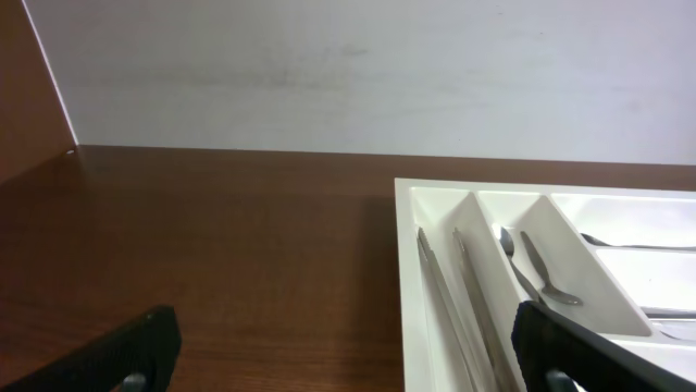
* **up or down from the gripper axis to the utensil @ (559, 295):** down
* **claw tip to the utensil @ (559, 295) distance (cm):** 31.1
